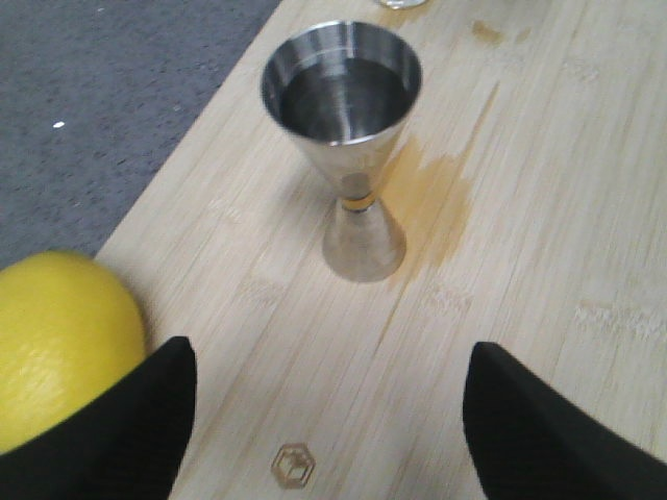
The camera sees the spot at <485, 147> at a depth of 11 in.
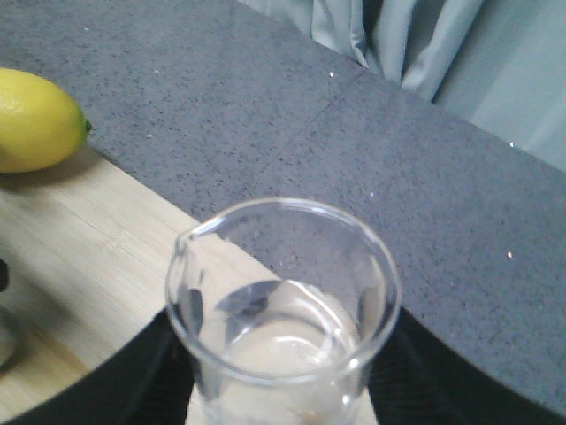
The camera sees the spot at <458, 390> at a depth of 3 in.
